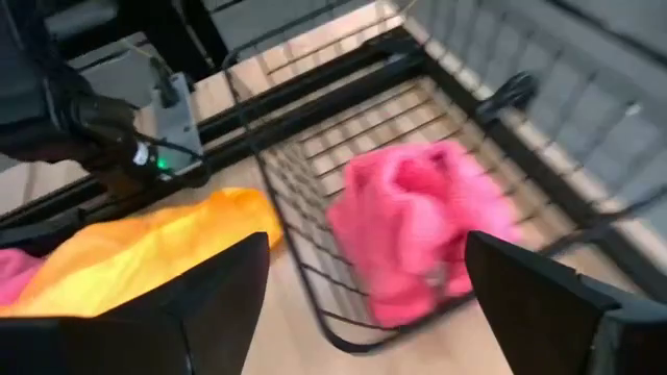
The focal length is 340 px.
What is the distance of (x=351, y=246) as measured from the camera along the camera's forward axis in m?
0.266

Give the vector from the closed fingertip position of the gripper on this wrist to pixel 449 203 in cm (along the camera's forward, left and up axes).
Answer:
(9.8, -5.7, 0.9)

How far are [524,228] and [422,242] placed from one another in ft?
0.427

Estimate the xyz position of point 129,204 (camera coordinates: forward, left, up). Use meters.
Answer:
(0.370, 0.231, -0.017)

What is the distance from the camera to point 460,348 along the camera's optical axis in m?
0.247

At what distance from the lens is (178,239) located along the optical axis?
32.9cm

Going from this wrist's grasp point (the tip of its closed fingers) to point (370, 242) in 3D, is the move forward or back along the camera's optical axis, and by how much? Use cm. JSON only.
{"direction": "forward", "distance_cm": 12.9}

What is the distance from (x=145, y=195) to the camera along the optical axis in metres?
0.371

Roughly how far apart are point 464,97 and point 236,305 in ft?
1.126

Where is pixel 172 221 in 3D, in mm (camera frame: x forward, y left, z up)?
(340, 168, -33)

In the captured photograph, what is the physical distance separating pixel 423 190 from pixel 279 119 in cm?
23.1

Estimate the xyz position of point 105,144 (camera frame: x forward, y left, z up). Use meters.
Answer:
(0.305, 0.212, 0.041)

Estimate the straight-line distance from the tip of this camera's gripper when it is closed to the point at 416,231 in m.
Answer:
0.100

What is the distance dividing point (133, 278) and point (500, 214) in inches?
12.35

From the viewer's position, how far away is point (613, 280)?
249mm

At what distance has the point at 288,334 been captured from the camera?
27.8 cm

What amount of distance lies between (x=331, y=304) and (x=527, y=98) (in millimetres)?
275

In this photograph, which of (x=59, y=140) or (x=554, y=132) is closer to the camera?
(x=59, y=140)

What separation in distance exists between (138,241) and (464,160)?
0.307m

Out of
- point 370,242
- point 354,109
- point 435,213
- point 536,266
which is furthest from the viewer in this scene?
point 354,109

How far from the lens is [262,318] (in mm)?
290

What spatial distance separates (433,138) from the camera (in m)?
0.350

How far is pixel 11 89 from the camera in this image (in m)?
0.253

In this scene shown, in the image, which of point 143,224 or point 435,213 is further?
point 143,224

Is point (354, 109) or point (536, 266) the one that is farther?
point (354, 109)

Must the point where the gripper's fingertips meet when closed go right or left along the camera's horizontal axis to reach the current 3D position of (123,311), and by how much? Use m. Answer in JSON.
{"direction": "left", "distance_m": 0.049}

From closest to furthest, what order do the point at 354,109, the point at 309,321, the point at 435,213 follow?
the point at 435,213, the point at 309,321, the point at 354,109
